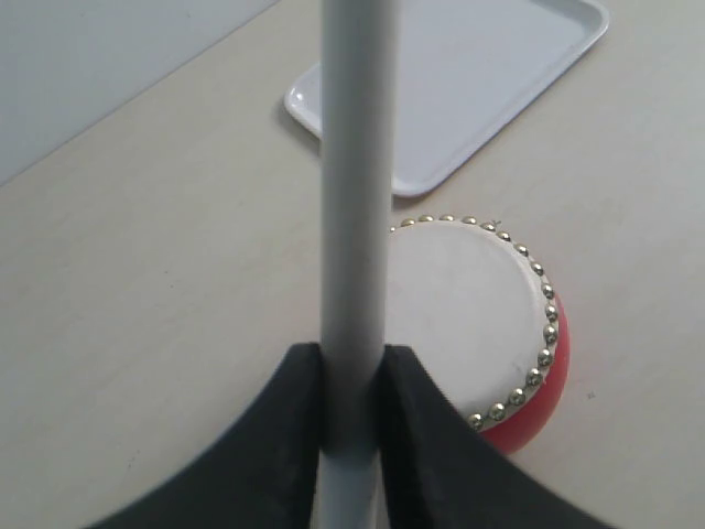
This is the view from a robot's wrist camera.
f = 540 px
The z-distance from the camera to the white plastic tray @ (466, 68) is 50.3 cm.
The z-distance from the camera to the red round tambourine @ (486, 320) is 27.3 cm.
